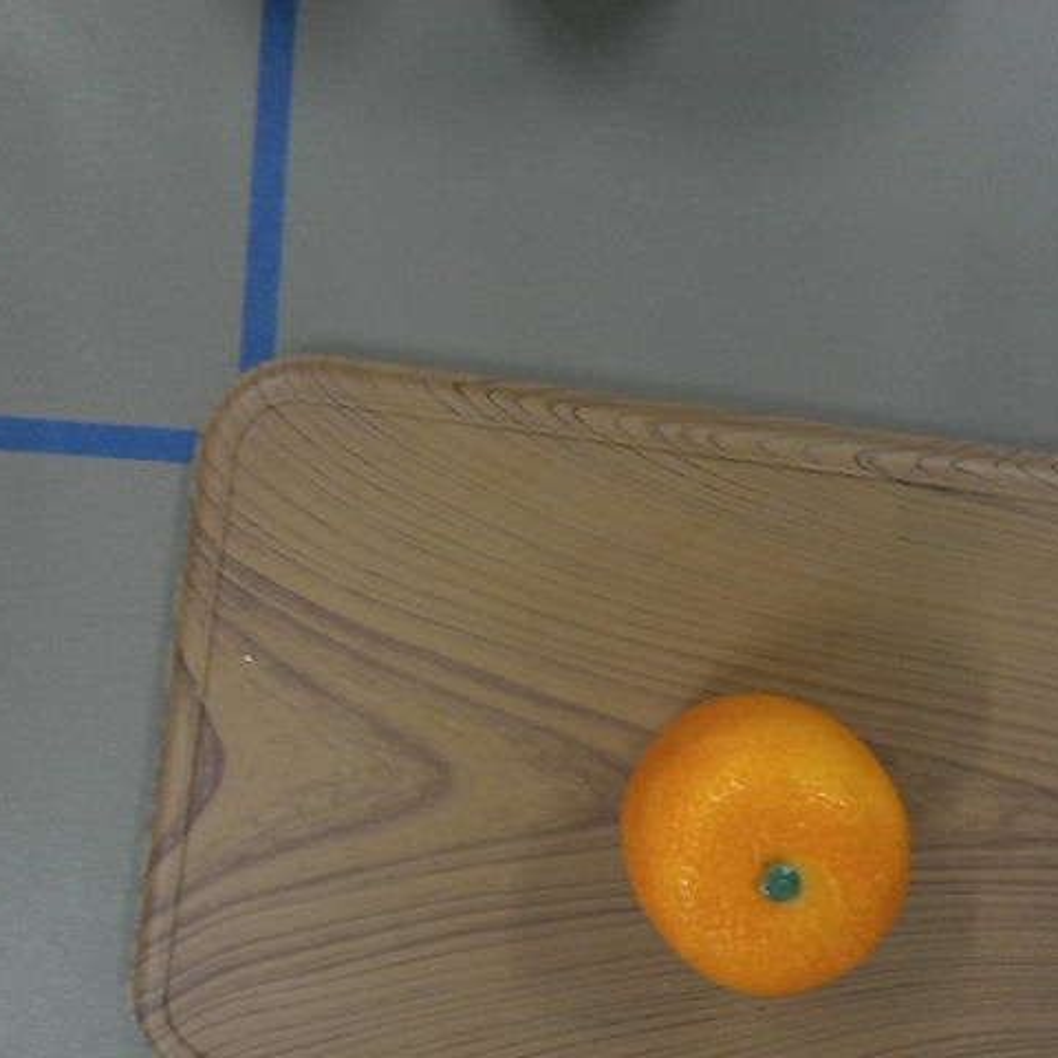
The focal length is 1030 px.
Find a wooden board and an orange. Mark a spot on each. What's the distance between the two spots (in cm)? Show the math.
Wooden board: at (461, 585), depth ≈ 29.3 cm
Orange: at (765, 825), depth ≈ 24.2 cm
Offset in the image plane ≈ 9.6 cm
Depth offset = 29.3 - 24.2 = 5.1 cm
Straight-line distance = √(offset in the image plane² + depth offset²) = √(9.6² + 5.1²) = 10.9 cm
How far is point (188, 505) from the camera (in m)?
0.301
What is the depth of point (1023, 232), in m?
0.298
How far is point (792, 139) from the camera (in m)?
0.298
